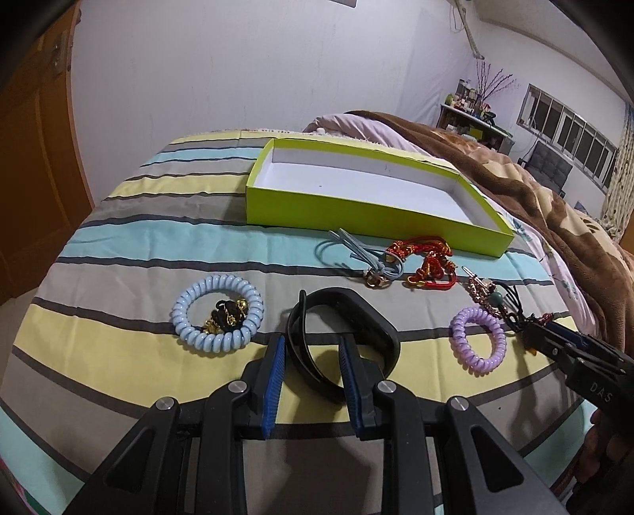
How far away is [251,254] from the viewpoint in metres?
0.17

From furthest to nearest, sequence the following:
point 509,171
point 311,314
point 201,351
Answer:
point 509,171 > point 311,314 > point 201,351

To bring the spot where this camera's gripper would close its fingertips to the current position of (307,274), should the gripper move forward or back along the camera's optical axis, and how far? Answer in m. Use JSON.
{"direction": "forward", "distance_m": 0.036}

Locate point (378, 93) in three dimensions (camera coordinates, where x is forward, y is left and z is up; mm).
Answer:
(1320, -454, 1293)

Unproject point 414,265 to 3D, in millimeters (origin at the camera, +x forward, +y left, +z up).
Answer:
(188, -82, 9)

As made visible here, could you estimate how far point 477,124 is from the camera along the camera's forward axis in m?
1.65

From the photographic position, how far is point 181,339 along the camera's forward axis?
0.12m

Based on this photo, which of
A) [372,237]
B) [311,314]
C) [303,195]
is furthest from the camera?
[372,237]

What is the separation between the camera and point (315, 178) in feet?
0.87

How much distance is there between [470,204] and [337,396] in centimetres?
31.0

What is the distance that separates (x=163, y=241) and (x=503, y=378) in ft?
0.91

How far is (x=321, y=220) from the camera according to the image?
0.19 m

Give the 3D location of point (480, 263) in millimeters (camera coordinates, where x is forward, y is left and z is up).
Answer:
(208, -170, 14)

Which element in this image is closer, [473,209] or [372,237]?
[372,237]

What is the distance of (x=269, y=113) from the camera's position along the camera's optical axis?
43.08 inches

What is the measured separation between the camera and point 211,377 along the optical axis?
0.356 feet

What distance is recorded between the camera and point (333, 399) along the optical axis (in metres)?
0.11

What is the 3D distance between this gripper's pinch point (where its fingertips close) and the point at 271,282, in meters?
0.05

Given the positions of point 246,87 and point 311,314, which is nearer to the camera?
point 311,314

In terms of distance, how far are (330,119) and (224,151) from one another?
479mm

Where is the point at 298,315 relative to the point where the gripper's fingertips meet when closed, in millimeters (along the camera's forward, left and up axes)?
(0, 8, 14)

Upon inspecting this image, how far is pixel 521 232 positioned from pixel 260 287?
0.57 meters

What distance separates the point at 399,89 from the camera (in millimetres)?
1366

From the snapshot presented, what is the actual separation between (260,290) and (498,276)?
0.751 ft

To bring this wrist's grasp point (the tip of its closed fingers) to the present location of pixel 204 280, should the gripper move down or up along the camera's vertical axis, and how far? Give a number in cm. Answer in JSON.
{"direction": "up", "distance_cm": 3.2}
